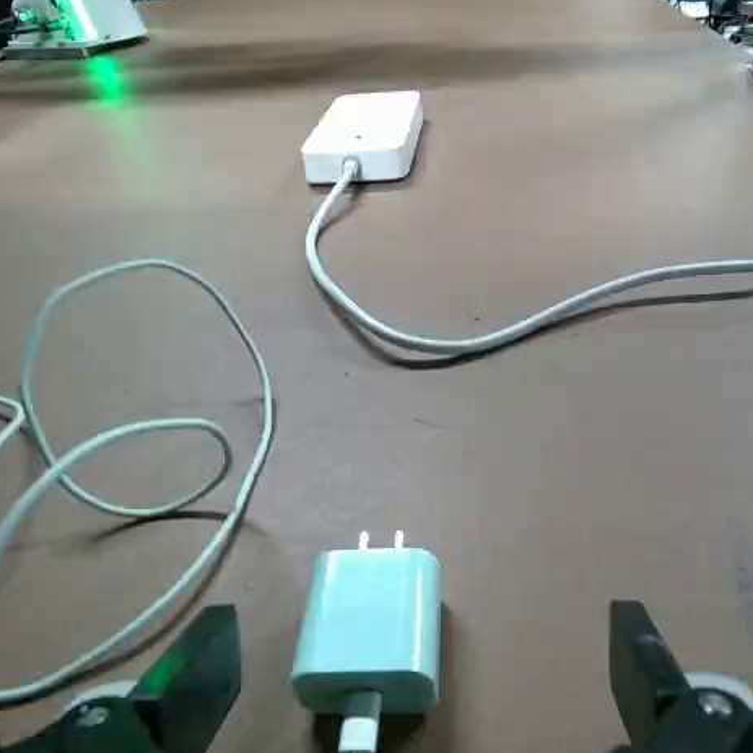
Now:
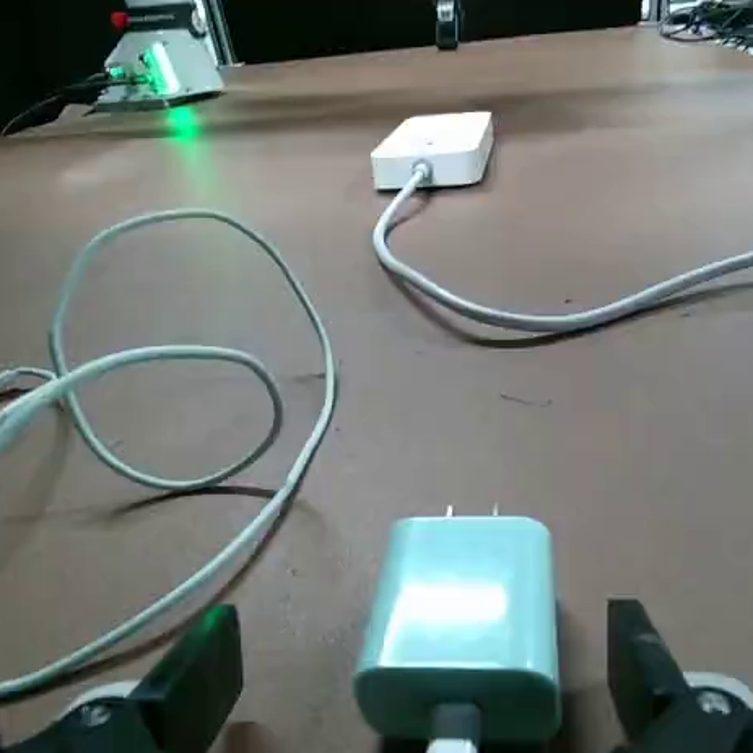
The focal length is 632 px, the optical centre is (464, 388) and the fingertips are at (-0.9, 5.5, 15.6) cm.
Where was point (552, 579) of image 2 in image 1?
[436, 598]
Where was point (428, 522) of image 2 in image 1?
[343, 555]
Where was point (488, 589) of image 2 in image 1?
[387, 610]
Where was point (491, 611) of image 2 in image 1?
[388, 627]
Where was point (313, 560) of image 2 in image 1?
[260, 574]
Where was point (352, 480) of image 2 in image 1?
[290, 500]
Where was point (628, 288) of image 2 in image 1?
[530, 308]
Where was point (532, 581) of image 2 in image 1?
[420, 602]
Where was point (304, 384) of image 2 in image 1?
[245, 407]
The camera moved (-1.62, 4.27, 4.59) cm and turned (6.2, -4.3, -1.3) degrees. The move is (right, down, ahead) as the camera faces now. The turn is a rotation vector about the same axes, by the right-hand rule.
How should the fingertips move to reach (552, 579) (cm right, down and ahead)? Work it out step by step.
Match in image 1: (436, 598)
Lens distortion: small
Without the rotation = (436, 598) rotated by (-6.2, 4.3, 1.3) degrees = (478, 677)
Shift in y = 677 − 579 = 98 px
Pixels from centre = 677 − 388 = 289 px
Depth = (focal length × move down − pixels from centre × move ahead) / shift = (632 × 4.27 − 289 × 4.59) / 98 = (2698.64 − 1326.51) / 98 = 1372.13 / 98 = 14.0 cm
Right of the camera = (x − centre x) × depth / focal length = (552 − 464) × 14.0 / 632 = 1.9 cm
Down from the camera = (y − centre y) × depth / focal length = (579 − 388) × 14.0 / 632 = 4.2 cm
From the fingertips = (right, down, depth) − fingertips = (1.9, 4.2, 14.0) − (-0.9, 5.5, 15.6) = (2.8, -1.3, -1.6) cm
Between the fingers? maybe
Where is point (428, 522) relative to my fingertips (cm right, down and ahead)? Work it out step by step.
Match in image 1: (343, 555)
Lens distortion: small
Without the rotation = (343, 555) rotated by (-6.2, 4.3, 1.3) degrees = (384, 626)
Shift in y = 626 − 522 = 104 px
Pixels from centre = 626 − 388 = 238 px
Depth = (focal length × move down − pixels from centre × move ahead) / shift = (632 × 4.27 − 238 × 4.59) / 104 = (2698.64 − 1092.42) / 104 = 1606.22 / 104 = 15.4 cm
Right of the camera = (x − centre x) × depth / focal length = (428 − 464) × 15.4 / 632 = -0.9 cm
Down from the camera = (y − centre y) × depth / focal length = (522 − 388) × 15.4 / 632 = 3.3 cm
From the fingertips = (right, down, depth) − fingertips = (-0.9, 3.3, 15.4) − (-0.9, 5.5, 15.6) = (0.0, -2.2, -0.2) cm
Between the fingers? no
